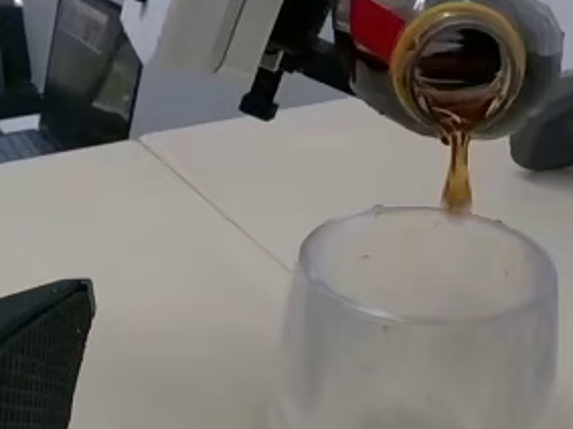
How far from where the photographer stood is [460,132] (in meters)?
0.214

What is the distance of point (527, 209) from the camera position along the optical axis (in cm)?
60.0

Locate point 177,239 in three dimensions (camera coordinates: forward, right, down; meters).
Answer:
(0.551, -0.076, 0.018)

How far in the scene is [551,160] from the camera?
65.2 centimetres

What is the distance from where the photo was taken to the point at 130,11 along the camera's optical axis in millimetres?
231

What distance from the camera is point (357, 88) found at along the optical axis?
226 mm

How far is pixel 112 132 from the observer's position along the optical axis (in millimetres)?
921

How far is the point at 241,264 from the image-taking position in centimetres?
52.3

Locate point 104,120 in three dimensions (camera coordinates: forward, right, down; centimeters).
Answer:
(92.9, -21.3, -10.9)

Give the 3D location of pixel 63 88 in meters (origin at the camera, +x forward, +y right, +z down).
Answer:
(0.978, -0.274, -0.155)

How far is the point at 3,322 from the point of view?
78 mm

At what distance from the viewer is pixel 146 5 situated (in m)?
0.222
